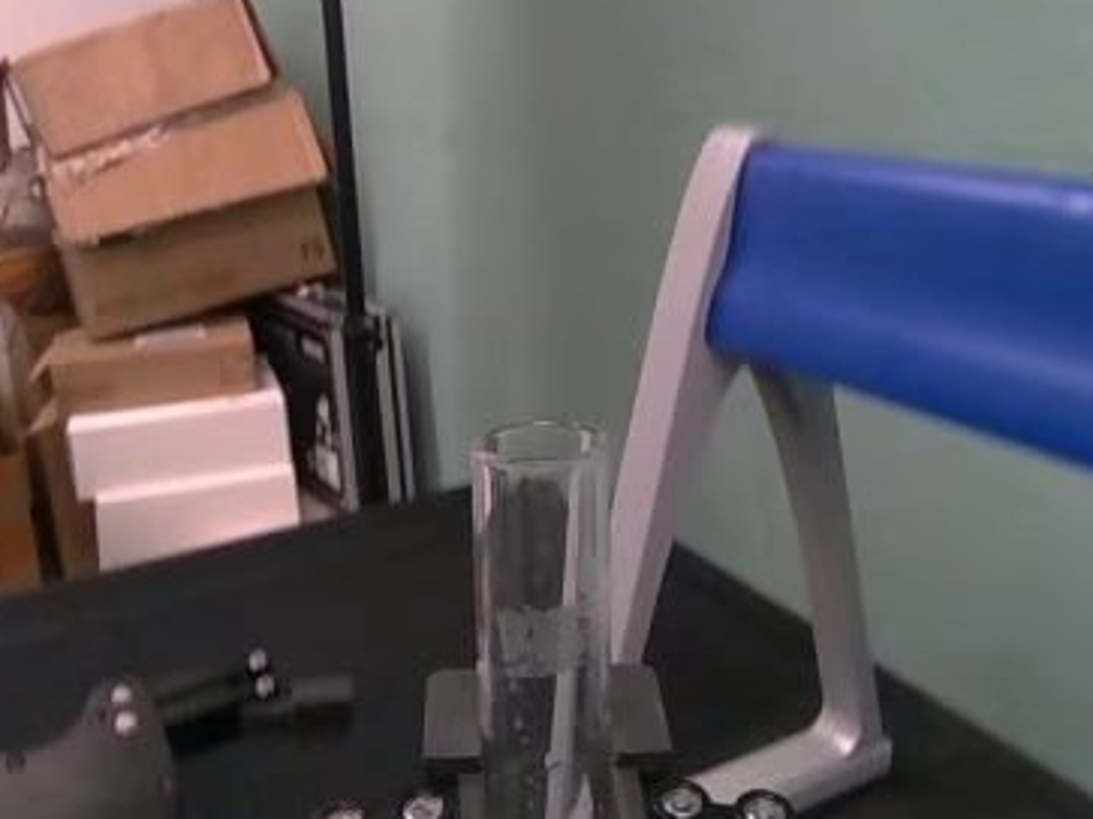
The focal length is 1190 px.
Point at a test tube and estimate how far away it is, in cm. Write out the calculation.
Location: (537, 471)
Endpoints: (479, 684), (606, 682)
Size in pixels = √((606 - 479)² + (684 - 682)²) = 127 px
Actual size ≈ 1.6 cm
Distance from the camera = focal length · actual size / size in pixels = 1190 · 1.6 / 127 = 15.0 cm
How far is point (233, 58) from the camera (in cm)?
178.7
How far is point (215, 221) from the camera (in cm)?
181.6
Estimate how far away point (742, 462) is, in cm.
111.0
